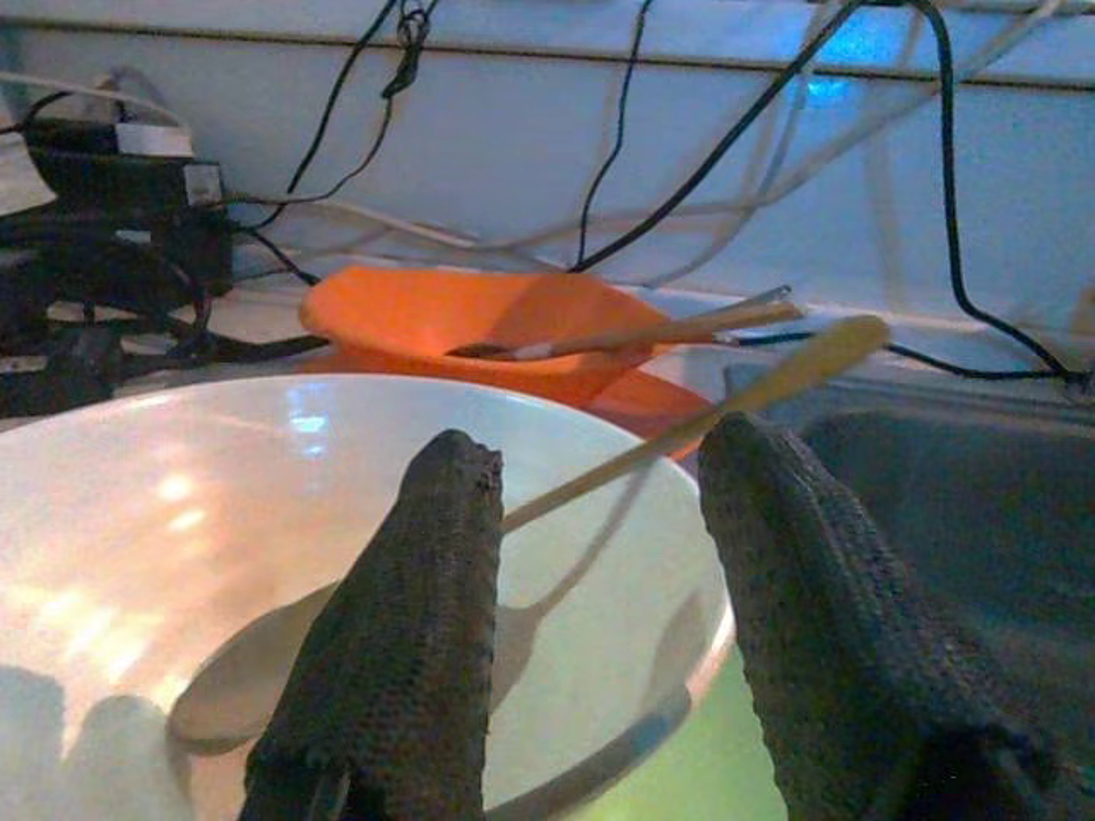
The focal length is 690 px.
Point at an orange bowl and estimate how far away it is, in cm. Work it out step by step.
Position in the image: (394, 320)
Edge pixels: (308, 293), (653, 353)
Apparent size = sqrt((653 - 308)**2 + (353 - 293)**2) = 350 px
Physical size ~ 17.9 cm
Distance from the camera = focal length * physical size / apparent size = 690 * 17.9 / 350 = 35.3 cm
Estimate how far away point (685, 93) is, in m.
0.466
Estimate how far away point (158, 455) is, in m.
0.172
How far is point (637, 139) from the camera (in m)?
0.482
